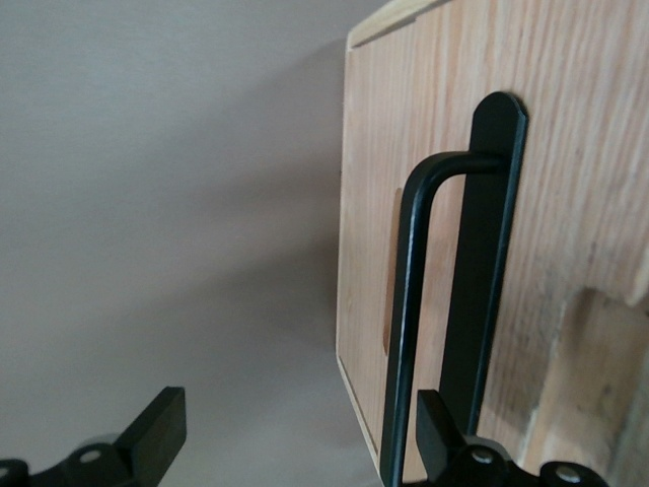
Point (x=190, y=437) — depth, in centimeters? I'd estimate 45.0 centimeters.
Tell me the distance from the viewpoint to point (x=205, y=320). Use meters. That's 0.406 meters.
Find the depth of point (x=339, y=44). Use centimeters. Point (x=339, y=44) sits about 34.7 centimeters away.
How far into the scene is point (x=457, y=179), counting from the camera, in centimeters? Somewhere near 17.0 centimeters.
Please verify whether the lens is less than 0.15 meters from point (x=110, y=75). no
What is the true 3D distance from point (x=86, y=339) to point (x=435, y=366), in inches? Estimated: 13.6 inches.
